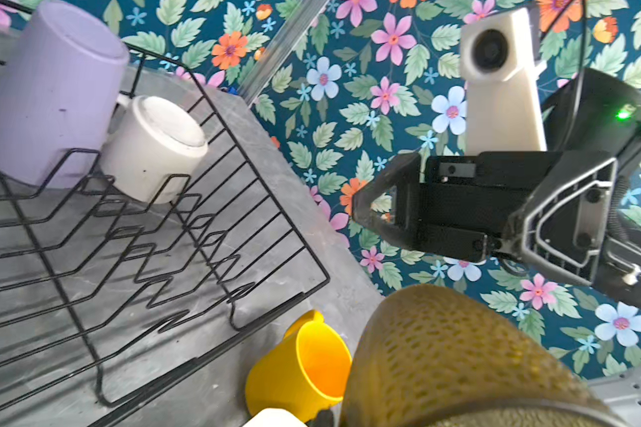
| length (the lavender tumbler at (49, 109)) | 14 cm |
| the glossy yellow ceramic mug at (297, 378) range from camera | 31 cm |
